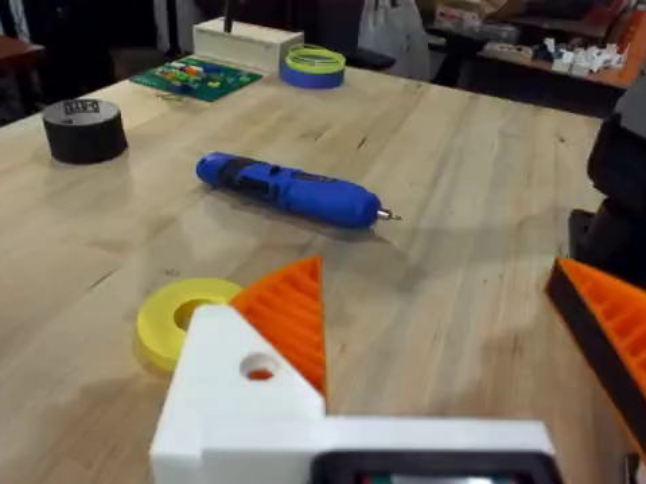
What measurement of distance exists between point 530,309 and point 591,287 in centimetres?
26.2

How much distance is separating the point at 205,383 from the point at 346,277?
323 millimetres

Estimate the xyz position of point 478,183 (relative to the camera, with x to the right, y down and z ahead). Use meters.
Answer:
(0.196, -0.074, 0.619)

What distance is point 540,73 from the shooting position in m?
1.72

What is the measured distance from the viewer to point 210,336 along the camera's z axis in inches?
5.63

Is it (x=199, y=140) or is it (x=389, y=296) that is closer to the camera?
(x=389, y=296)

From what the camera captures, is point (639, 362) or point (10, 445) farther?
point (10, 445)

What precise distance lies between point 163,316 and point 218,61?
0.69 metres

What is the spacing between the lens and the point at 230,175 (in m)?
0.53

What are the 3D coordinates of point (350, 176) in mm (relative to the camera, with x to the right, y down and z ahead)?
(34, -81, 606)

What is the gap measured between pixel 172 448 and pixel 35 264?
1.237ft

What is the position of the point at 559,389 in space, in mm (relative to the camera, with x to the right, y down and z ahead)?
(175, 109, 363)

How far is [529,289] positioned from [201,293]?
296 mm

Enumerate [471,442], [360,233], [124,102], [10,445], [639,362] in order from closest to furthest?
[471,442] → [639,362] → [10,445] → [360,233] → [124,102]

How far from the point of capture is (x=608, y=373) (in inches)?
6.45

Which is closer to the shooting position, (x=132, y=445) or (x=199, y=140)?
(x=132, y=445)

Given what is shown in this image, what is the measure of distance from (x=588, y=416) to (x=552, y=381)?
33 mm

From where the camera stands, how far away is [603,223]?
424 millimetres

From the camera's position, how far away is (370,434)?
101 millimetres

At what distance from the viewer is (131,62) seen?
2.30 metres

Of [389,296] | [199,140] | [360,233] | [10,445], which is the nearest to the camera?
[10,445]

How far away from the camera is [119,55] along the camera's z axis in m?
2.32

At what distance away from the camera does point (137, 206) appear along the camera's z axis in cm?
51.0
